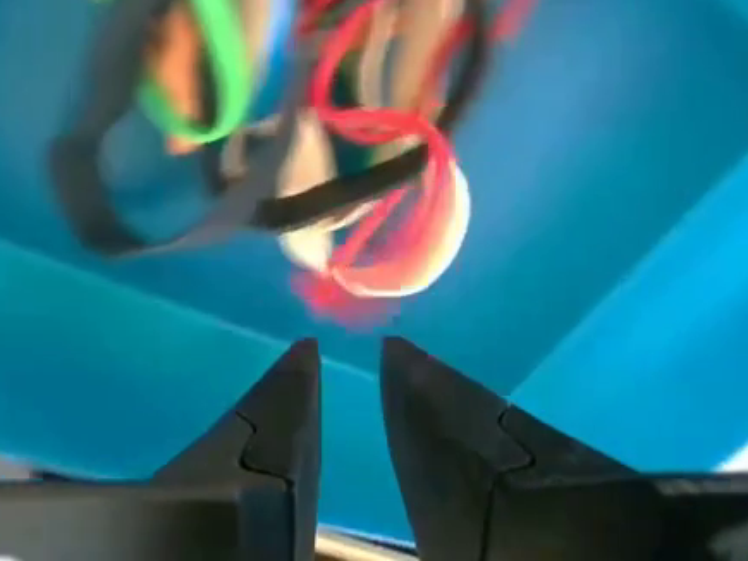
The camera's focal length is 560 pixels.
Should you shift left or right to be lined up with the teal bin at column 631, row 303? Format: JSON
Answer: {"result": "right"}
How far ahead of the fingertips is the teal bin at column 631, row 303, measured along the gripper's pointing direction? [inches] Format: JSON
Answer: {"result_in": 3.7}
